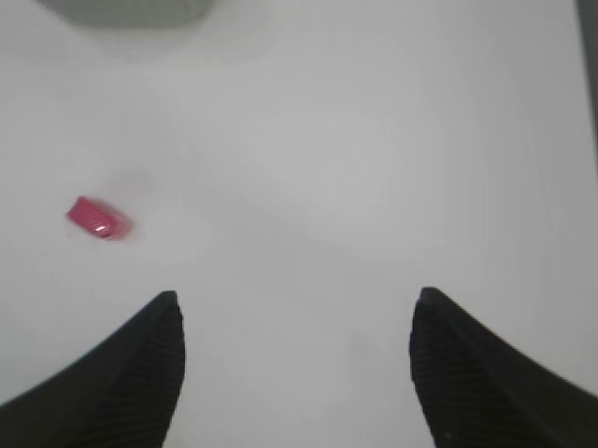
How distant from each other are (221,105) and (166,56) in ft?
0.188

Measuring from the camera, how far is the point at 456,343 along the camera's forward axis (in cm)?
9.2

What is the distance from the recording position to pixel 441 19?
40.7 centimetres

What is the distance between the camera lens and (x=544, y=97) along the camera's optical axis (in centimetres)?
41.6

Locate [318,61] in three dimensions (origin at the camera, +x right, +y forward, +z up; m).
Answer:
(0.014, 0.386, 0.123)

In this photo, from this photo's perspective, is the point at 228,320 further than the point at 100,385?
Yes

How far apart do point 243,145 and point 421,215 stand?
0.527 ft

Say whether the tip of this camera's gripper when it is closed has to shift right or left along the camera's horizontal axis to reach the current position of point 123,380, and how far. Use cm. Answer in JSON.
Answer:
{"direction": "left", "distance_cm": 3.0}

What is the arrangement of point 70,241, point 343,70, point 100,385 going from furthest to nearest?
point 343,70
point 70,241
point 100,385

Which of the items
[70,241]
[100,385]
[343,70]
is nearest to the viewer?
[100,385]

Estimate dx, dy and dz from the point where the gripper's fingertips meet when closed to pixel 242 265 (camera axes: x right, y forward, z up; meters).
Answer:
(-0.045, 0.241, -0.020)

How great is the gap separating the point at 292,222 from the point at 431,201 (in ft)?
0.395

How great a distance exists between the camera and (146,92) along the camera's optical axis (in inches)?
14.28

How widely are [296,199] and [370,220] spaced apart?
0.065 metres

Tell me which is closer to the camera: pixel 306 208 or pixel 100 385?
pixel 100 385

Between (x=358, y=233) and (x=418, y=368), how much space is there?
0.870 ft

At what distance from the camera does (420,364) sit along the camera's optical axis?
0.113 m

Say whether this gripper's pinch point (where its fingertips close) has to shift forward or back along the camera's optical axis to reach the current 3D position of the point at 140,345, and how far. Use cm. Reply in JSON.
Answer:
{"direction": "back", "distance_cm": 3.1}

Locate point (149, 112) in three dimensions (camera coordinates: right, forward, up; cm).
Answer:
(-11.9, 36.2, 7.5)

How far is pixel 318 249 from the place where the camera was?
1.224 ft

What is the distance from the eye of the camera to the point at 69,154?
0.351 m

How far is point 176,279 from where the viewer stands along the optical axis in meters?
0.355

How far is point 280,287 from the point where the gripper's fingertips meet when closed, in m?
0.247

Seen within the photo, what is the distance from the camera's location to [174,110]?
0.365 meters

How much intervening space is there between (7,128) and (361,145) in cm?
27.3

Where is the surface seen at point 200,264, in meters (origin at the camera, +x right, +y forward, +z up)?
(-0.079, 0.358, -0.044)

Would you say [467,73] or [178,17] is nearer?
[178,17]
